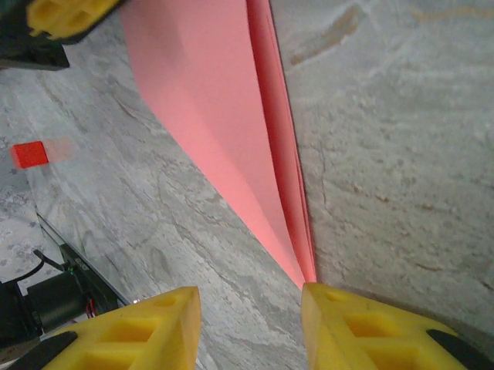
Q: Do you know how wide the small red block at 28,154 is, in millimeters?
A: 40 mm
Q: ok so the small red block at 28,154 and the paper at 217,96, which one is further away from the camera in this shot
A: The small red block
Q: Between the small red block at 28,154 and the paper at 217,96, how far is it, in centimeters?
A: 36.5 cm
